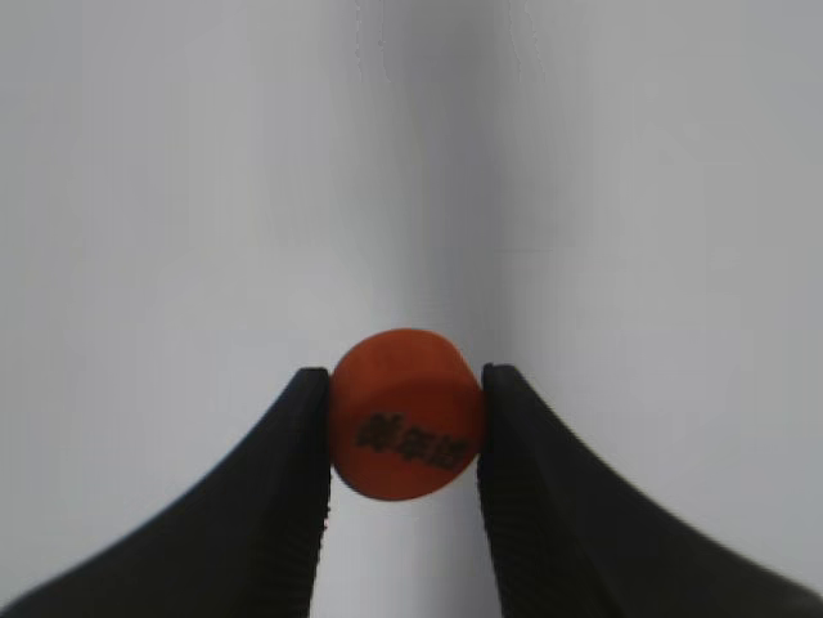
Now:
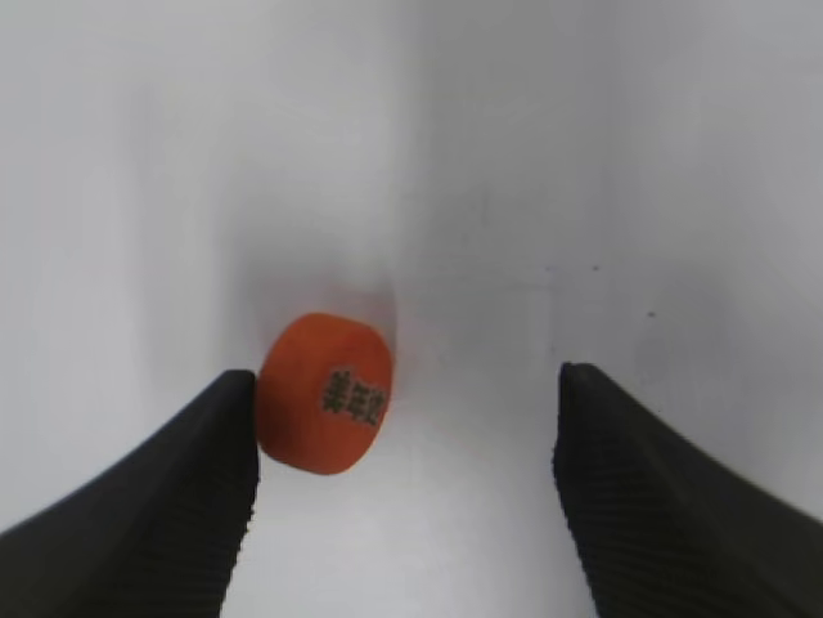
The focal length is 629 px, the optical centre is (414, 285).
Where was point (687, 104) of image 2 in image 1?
[460, 281]
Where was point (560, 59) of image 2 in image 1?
[407, 261]
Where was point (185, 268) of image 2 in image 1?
[238, 350]
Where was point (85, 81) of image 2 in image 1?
[193, 267]
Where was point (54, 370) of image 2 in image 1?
[170, 399]
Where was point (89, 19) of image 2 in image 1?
[196, 240]
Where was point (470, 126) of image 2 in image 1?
[369, 288]
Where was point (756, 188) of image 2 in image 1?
[490, 315]
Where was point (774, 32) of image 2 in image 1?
[494, 253]
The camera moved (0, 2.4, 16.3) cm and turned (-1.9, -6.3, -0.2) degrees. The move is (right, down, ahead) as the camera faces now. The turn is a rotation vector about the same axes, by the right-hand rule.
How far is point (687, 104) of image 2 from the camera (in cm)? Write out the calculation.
Match in image 1: (460, 281)
Lens distortion: small
Without the rotation = (460, 281) rotated by (1.9, 6.3, 0.2) degrees = (531, 260)
Parallax in x = 531 - 687 = -156 px
Pixels from centre = 531 - 414 = 117 px
Depth = (focal length * move right - pixels from centre * move ahead) / parallax = (629 * 0 - 117 * 16.3) / (-156) = (0 - 1907.1) / (-156) = -1907.1 / (-156) = 12.2 cm
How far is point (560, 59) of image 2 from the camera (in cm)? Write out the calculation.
Match in image 1: (407, 261)
Lens distortion: small
Without the rotation = (407, 261) rotated by (1.9, 6.3, 0.2) degrees = (477, 240)
Parallax in y = 240 - 59 = 181 px
Pixels from centre = 240 - 285 = -45 px
Depth = (focal length * move down - pixels from centre * move ahead) / parallax = (629 * 2.4 - (-45) * 16.3) / 181 = (1509.6 - (-733.5)) / 181 = 2243.1 / 181 = 12.4 cm
